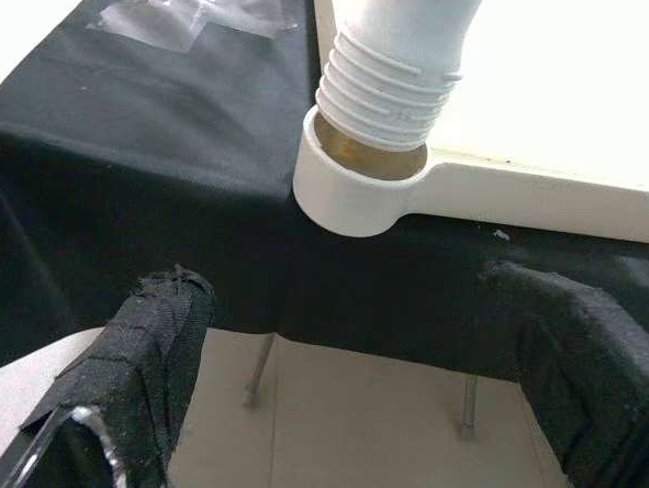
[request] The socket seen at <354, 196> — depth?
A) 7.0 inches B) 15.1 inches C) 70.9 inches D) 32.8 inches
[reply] A) 7.0 inches
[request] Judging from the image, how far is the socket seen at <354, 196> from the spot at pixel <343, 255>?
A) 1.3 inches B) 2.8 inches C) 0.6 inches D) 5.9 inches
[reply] A) 1.3 inches
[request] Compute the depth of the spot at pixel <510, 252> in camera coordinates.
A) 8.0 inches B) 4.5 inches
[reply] A) 8.0 inches
